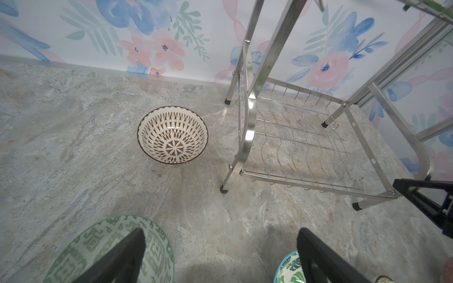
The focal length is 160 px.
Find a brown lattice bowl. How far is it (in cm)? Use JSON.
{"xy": [172, 133], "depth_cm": 31.4}
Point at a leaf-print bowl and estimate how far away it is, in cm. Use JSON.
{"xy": [99, 238], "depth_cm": 19.2}
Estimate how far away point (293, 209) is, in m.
0.32
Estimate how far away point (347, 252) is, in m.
0.30
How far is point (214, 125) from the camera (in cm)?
37.6
